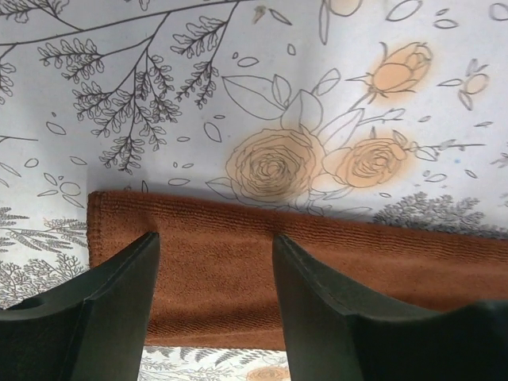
Checking the soft brown terry towel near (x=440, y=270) against the white flowery table cover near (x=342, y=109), the one nearer my gripper is the white flowery table cover.
